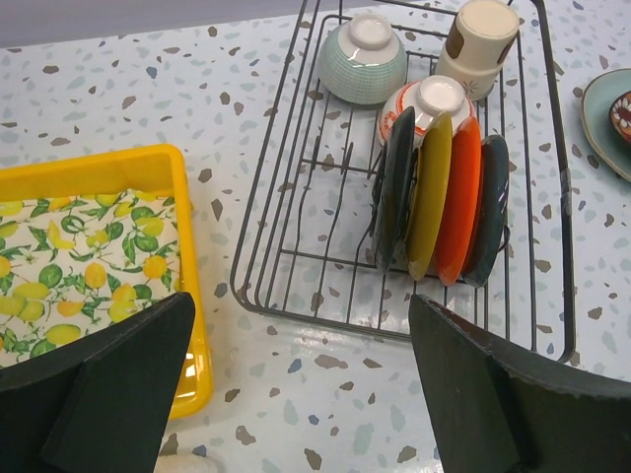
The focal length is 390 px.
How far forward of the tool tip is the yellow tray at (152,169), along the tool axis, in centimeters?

The yellow tray at (152,169) is 22.7cm ahead.

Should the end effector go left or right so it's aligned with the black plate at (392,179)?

Easy: right.

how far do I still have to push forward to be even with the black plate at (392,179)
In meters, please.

0.141m ahead.

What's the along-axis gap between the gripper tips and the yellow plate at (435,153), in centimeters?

Approx. 16.3cm.

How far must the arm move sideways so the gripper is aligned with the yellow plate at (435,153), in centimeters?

For the yellow plate at (435,153): 9.6cm to the right.

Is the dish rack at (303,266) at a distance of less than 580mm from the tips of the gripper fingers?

yes

